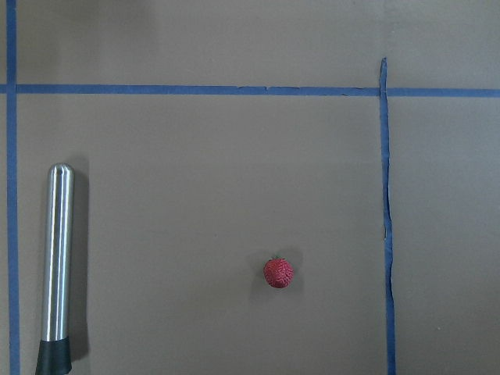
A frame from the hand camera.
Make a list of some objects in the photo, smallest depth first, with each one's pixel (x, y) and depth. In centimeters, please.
- silver metal rod: [60, 179]; 35.7 cm
- red strawberry: [278, 273]; 36.6 cm

